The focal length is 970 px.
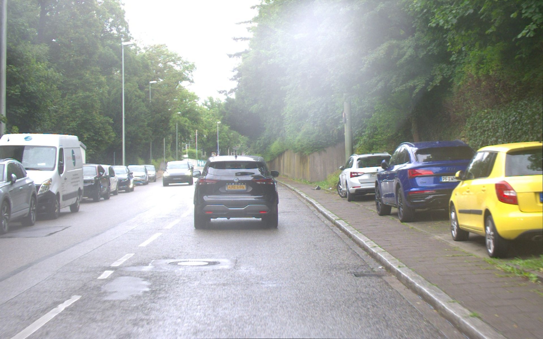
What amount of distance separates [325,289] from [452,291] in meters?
1.73

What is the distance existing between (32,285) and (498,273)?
5.62 metres

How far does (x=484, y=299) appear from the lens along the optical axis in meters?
9.48

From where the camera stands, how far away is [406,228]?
19.0 metres

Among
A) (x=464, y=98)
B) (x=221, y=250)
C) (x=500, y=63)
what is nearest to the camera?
(x=221, y=250)

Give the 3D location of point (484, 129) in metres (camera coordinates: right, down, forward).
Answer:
(6.02, -1.03, 27.24)

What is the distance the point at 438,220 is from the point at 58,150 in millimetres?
12663

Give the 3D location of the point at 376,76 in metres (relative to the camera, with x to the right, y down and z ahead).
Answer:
(3.67, -3.04, 33.26)

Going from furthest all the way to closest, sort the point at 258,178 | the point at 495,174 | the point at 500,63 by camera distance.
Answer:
the point at 500,63, the point at 258,178, the point at 495,174

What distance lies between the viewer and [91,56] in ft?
240

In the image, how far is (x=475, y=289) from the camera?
10228 mm

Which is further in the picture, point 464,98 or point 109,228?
point 464,98

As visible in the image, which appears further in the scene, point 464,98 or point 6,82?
point 6,82

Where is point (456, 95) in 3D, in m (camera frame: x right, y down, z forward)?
(6.06, -2.28, 31.44)

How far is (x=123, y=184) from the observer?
46553 millimetres

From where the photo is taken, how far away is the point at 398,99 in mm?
34092

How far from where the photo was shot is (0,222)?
2111cm

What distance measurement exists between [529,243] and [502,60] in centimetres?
1261

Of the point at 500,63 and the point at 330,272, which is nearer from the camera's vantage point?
the point at 330,272

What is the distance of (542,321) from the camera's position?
816 cm

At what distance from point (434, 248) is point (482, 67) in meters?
11.5

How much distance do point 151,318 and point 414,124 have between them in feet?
92.2

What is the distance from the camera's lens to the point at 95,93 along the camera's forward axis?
72906 mm
